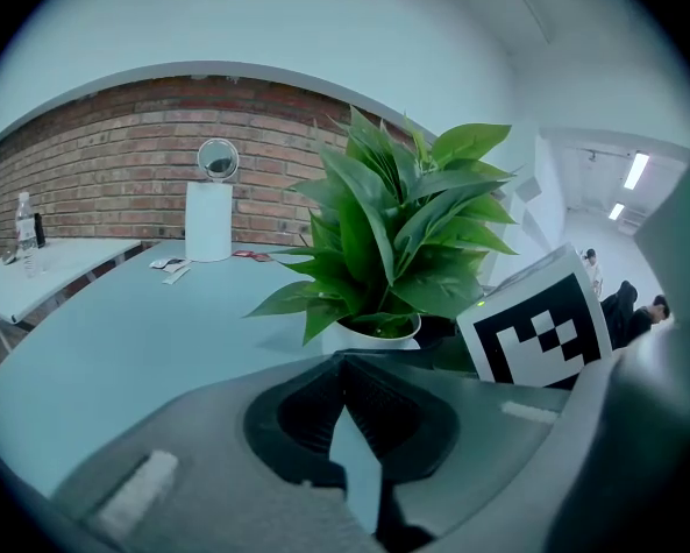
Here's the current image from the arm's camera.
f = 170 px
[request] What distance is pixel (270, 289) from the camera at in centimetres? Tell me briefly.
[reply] It's 34.9 centimetres away.
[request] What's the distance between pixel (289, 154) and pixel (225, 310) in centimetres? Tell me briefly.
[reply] My estimate is 62.1 centimetres.
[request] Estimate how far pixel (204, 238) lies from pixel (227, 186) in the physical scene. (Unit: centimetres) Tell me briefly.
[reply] 15.0 centimetres or so.
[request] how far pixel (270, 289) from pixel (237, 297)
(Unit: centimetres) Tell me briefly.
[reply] Estimated: 7.1 centimetres.
